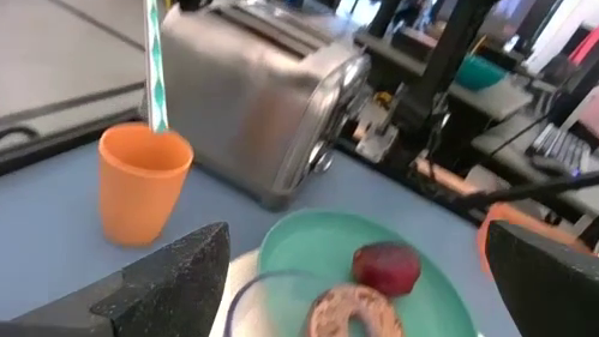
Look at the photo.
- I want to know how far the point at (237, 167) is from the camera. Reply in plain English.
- The camera is 51.7 centimetres from the point at (237, 167).
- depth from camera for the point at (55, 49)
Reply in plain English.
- About 252.0 centimetres from the camera.
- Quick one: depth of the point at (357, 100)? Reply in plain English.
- Somewhere near 59.1 centimetres.
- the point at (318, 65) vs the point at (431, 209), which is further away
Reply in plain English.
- Looks like the point at (431, 209).
